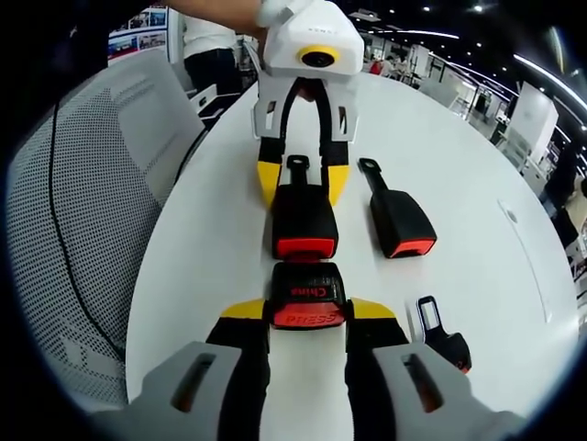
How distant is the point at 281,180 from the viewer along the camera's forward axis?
21.8 cm

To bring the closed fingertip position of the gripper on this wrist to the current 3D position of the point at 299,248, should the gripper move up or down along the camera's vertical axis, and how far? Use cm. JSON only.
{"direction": "up", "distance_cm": 4.1}

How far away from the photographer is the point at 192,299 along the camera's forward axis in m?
0.126

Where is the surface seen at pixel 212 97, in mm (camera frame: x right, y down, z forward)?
(-383, -531, 661)

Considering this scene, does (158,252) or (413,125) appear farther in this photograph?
(413,125)

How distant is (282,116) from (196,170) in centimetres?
14.4

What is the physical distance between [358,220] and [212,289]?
150mm

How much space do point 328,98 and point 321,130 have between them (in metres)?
0.033

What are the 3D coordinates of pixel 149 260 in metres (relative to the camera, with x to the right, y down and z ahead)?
(-0.140, 0.037, 0.139)

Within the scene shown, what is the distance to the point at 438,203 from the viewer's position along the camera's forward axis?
225 millimetres

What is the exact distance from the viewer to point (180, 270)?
139mm

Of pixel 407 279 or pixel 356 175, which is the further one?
pixel 356 175

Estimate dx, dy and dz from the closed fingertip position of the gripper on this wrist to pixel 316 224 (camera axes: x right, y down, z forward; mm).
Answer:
(8, -58, 21)

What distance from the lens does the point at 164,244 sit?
152mm

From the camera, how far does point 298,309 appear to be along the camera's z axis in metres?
0.108

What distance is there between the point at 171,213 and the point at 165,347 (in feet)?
0.448

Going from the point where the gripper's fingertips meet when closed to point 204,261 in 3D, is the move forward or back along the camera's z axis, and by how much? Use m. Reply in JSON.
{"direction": "forward", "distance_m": 0.023}

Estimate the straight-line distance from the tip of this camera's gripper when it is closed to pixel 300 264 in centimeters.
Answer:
3.3

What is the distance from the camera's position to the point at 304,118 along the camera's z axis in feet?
1.140

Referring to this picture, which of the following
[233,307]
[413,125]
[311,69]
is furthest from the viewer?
[413,125]

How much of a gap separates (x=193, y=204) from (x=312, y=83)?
17.3 cm

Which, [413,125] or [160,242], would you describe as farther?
[413,125]

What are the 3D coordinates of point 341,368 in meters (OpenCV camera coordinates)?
(0.028, 0.102, 0.103)

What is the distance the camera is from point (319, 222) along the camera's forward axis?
0.148 metres

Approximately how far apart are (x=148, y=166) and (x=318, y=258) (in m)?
0.234

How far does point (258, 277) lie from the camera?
14.5 cm

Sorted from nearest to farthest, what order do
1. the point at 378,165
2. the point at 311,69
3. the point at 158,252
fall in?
the point at 311,69 < the point at 158,252 < the point at 378,165
